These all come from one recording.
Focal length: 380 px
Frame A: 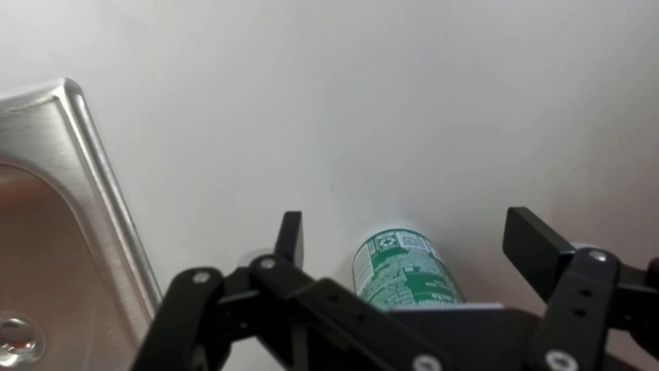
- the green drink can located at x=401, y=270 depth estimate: 19.2 cm
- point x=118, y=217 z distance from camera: 23.8 cm
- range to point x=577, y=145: 22.9 cm
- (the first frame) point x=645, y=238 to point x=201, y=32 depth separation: 3.8 cm
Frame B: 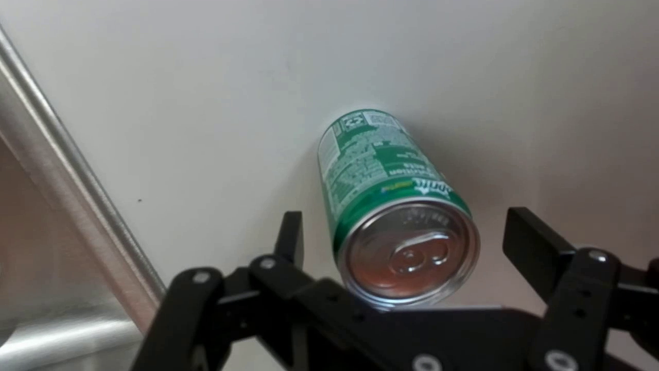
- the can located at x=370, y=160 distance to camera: 16.3 cm
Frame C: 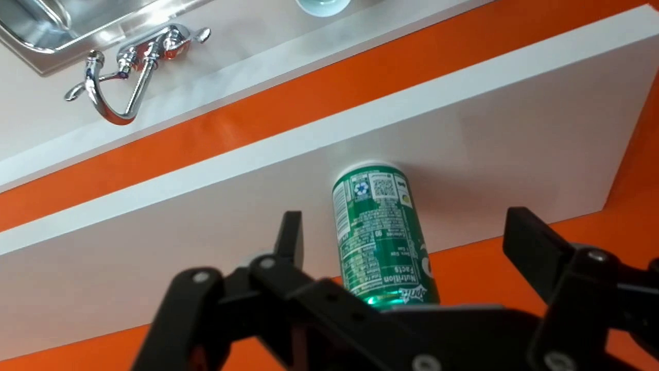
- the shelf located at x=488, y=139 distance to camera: 25.6 cm
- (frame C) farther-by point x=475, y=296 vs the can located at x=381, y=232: 13.4 cm
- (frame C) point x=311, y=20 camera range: 70.6 cm
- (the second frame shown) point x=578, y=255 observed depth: 11.0 cm
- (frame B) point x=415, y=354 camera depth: 7.0 cm
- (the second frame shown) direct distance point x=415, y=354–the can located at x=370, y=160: 10.2 cm
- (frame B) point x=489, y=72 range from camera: 21.8 cm
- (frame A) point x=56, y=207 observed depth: 24.0 cm
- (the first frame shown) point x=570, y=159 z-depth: 23.1 cm
